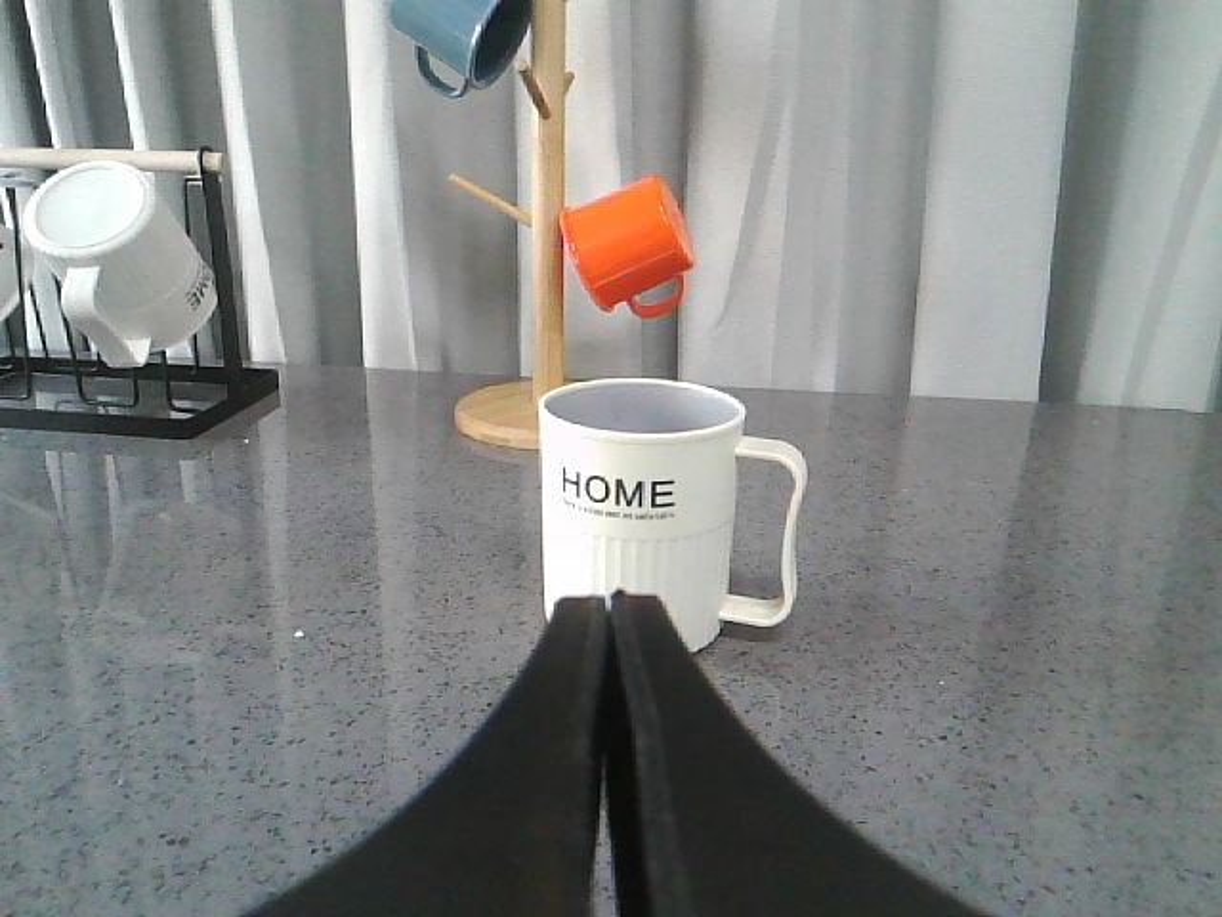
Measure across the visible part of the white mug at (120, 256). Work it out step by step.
Actual size ≈ 8.4 cm
Opposite edges: (61, 296), (176, 220)
Size in pixels = √((176 - 61)² + (296 - 220)²) = 138 px
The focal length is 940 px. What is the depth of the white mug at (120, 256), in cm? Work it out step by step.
Depth = focal length · actual size / size in pixels = 940 · 8.4 / 138 = 57.2 cm
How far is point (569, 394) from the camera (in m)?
0.401
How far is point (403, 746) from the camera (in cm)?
32.5
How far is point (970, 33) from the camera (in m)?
0.657
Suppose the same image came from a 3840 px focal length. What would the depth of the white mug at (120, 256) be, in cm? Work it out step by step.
Depth = focal length · actual size / size in pixels = 3840 · 8.4 / 138 = 233.7 cm
